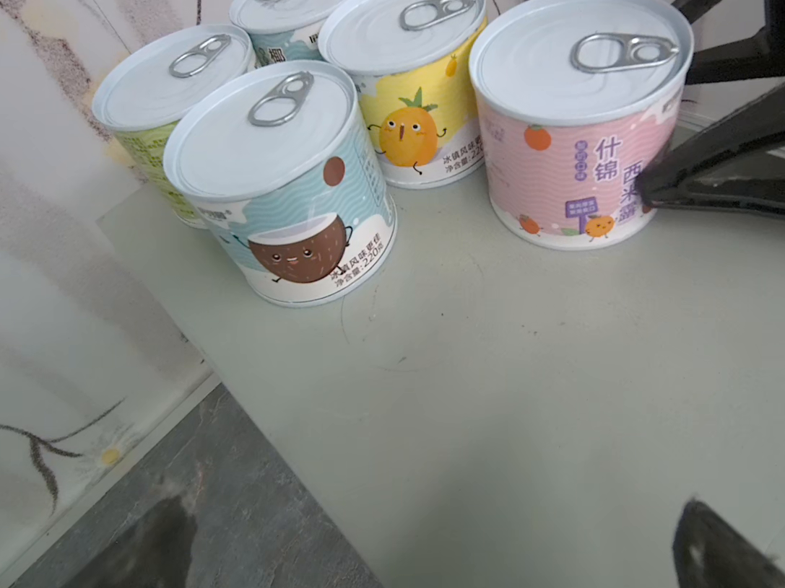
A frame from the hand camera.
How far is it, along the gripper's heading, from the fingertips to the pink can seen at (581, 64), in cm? Approx. 11.0 cm.
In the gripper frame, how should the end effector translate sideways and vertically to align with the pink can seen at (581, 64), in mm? It's 53 mm to the right and 64 mm up.
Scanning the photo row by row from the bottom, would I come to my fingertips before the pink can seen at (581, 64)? Yes.
